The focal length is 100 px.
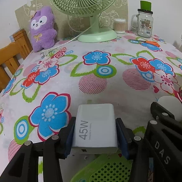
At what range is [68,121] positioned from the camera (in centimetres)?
13.4

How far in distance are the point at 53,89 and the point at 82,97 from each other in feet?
0.225

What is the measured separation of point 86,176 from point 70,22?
0.551m

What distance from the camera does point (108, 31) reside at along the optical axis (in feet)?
1.137

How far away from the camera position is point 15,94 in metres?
0.198

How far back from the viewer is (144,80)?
16.6 centimetres

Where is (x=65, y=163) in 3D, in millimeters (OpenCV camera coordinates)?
(-34, 91, 93)

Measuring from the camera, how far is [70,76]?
20.3 cm

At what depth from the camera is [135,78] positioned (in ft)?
0.566

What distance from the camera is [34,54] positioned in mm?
363

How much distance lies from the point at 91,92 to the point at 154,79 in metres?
0.132

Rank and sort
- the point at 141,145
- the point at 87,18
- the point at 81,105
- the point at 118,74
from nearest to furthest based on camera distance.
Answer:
1. the point at 141,145
2. the point at 81,105
3. the point at 118,74
4. the point at 87,18

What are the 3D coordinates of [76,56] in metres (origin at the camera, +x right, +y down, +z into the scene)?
(-0.043, -0.099, 0.261)

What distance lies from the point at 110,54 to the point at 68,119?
0.651ft

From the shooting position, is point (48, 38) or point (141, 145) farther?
point (48, 38)

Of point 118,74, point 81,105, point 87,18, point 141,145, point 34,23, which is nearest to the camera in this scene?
point 141,145

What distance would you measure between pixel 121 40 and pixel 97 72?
221mm

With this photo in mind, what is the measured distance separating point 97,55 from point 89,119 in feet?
0.651

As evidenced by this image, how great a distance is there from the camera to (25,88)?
0.664 ft

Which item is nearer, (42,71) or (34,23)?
(42,71)

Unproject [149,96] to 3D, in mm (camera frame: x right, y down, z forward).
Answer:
(99, 9, 141)

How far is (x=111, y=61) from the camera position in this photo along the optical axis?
21.9 centimetres
